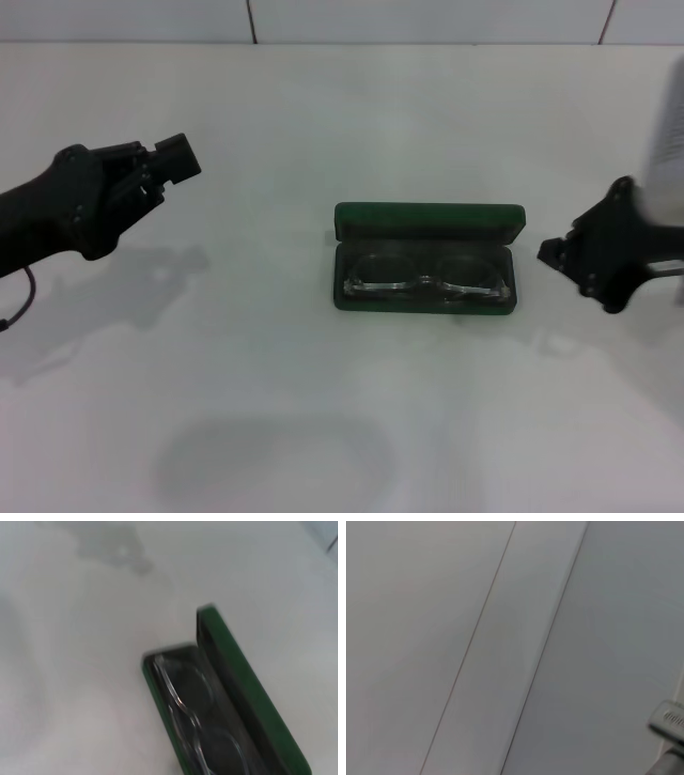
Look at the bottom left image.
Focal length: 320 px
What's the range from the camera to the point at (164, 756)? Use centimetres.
about 27.9 cm
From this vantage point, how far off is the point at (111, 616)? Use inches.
about 13.7 in
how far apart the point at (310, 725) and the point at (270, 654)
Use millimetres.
about 87 mm
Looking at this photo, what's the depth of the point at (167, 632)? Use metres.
about 0.354 m
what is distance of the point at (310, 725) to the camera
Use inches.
about 13.1 in
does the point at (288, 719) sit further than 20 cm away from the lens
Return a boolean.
true
